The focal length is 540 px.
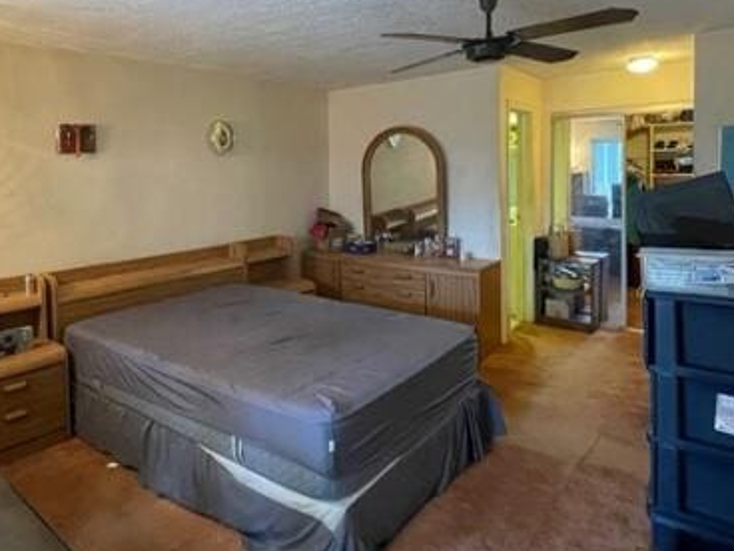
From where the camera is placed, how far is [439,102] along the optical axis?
502 centimetres

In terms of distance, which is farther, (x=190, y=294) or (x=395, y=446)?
(x=190, y=294)

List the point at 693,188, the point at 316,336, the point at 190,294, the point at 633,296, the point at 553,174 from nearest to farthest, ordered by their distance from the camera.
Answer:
the point at 693,188
the point at 316,336
the point at 190,294
the point at 553,174
the point at 633,296

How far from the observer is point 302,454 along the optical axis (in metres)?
2.32

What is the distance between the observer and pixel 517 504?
2976mm

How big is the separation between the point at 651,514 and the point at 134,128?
12.1ft

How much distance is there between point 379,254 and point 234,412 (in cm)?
308

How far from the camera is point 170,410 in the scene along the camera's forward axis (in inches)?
108

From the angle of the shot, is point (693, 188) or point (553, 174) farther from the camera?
point (553, 174)

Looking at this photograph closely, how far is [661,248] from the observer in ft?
5.56

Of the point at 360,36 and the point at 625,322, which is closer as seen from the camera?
the point at 360,36

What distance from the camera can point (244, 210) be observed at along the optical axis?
485cm

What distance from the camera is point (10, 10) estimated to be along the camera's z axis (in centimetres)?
239

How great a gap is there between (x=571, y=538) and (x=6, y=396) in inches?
114

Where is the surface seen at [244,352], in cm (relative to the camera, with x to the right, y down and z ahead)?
(-68, 40, 293)

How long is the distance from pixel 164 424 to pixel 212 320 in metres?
0.83

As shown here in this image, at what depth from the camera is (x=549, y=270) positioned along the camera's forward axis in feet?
19.4

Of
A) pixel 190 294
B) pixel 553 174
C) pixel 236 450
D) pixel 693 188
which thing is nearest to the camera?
pixel 693 188

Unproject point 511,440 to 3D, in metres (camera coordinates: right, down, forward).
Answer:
(0.80, 0.93, 3.59)

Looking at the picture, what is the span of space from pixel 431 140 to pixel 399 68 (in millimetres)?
887

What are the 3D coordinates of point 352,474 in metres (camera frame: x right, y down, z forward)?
(-0.09, 0.78, 2.35)

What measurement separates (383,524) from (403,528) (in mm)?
193

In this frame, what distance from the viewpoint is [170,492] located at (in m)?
2.74
